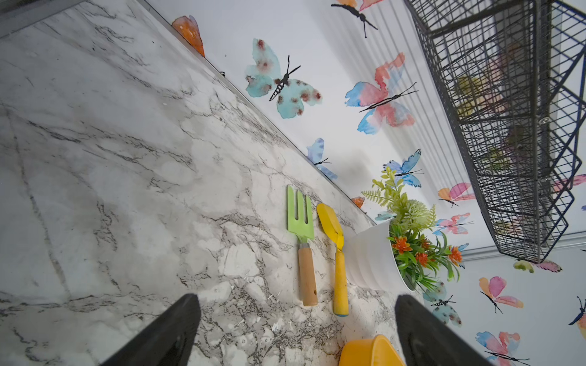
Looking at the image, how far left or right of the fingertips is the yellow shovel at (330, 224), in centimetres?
Right: 7 cm.
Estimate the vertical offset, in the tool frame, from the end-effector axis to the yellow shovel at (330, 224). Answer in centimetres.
Down: 17 cm.
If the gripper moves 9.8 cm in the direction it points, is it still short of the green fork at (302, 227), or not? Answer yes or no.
Yes.
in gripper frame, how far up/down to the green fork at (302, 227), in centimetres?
Down: 15 cm.
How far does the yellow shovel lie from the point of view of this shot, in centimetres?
About 42 cm.
